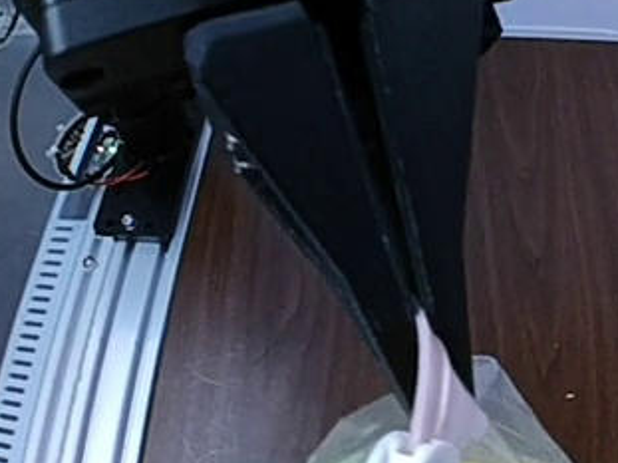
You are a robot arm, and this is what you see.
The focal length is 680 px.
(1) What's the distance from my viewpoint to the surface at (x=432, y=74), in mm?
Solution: ~102 mm
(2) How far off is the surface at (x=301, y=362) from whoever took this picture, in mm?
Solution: ~467 mm
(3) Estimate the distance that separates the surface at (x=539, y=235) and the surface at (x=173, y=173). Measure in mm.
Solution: ~303 mm
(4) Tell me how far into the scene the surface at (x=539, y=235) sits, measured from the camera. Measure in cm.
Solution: ~49.7 cm
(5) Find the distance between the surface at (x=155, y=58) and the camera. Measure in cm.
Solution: ~10.5 cm
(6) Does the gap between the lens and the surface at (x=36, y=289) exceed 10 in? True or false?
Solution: true
